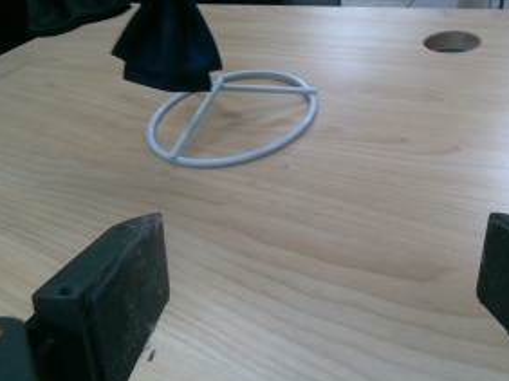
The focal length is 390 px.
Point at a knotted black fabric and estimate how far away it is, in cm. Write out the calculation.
Location: (166, 47)
Edges: (116, 45), (215, 45)
Apparent size = 215 - 116 = 99 px
True size: about 4.7 cm
Distance = focal length * true size / apparent size = 390 * 4.7 / 99 = 18.5 cm
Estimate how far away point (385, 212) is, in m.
0.217
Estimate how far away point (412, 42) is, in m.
0.364
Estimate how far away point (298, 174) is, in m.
0.250
